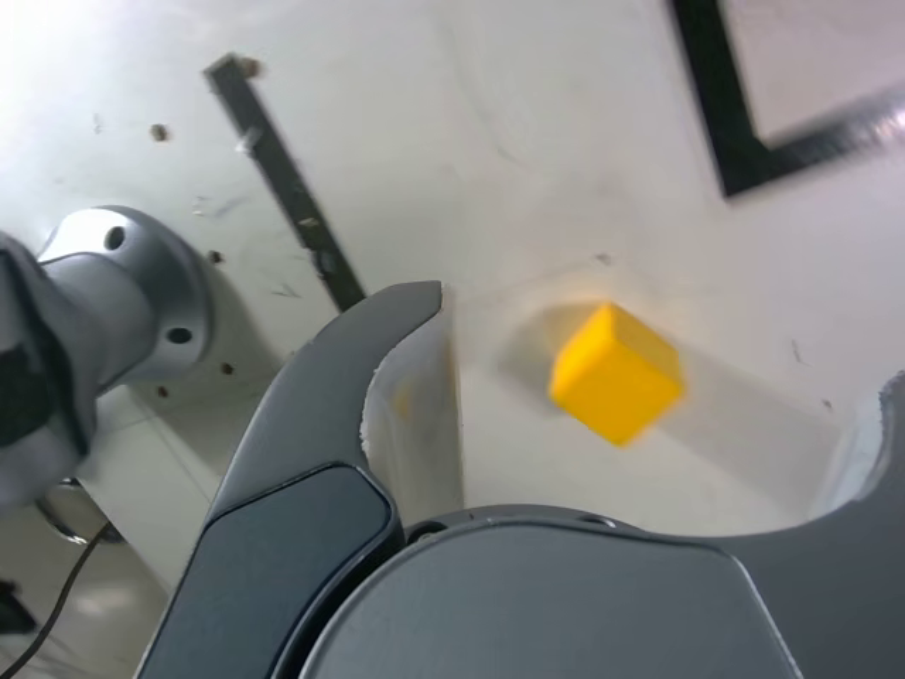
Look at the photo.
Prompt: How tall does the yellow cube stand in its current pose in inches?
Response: roughly 1.4 in

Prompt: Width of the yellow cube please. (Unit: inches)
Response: roughly 2.2 in

